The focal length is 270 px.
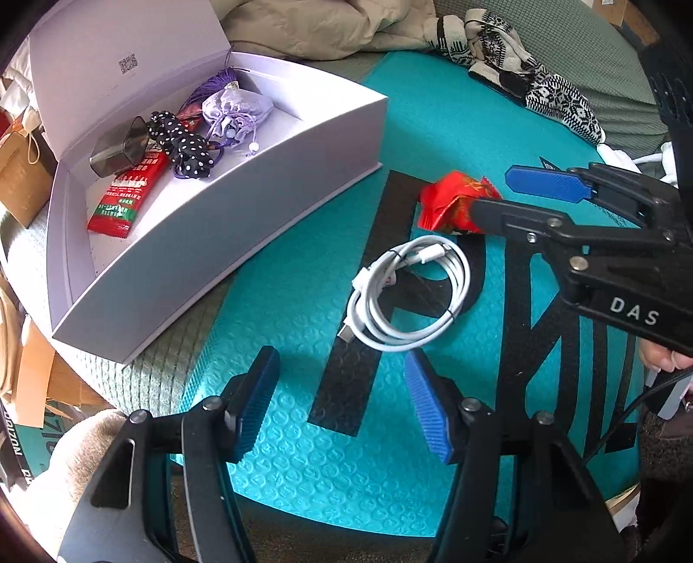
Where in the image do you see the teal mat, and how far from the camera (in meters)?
(282, 303), 0.139 meters

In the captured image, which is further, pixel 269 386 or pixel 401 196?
pixel 401 196

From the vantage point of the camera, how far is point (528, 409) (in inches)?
4.66

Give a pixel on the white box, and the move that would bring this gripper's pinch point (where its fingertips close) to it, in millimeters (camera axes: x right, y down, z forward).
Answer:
(216, 242), offset (-62, -53, -9)

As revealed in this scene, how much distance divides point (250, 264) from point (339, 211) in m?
0.065

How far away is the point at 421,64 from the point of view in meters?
0.310

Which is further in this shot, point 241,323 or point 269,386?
point 241,323

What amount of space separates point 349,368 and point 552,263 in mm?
103

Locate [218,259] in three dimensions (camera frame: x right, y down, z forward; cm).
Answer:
(-6.5, -1.0, 13.1)

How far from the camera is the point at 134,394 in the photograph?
11.4cm

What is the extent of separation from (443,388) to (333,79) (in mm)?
196

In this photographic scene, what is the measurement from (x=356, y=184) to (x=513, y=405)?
17.7 centimetres

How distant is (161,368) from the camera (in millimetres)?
120

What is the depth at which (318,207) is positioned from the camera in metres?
0.165

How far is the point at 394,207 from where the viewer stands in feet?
0.565

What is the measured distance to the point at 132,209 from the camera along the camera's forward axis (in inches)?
6.03

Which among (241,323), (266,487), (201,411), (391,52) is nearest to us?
(201,411)

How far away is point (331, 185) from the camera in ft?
0.531

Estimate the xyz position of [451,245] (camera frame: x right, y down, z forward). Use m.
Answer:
(0.066, -0.020, 0.150)

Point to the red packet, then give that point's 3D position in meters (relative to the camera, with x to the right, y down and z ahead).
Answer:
[446,208], at (0.061, -0.041, 0.143)

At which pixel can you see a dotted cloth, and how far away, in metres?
[182, 143], 0.154 metres

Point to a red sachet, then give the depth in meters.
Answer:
[128, 195], 0.154 meters

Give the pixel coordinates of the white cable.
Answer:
(412,295)
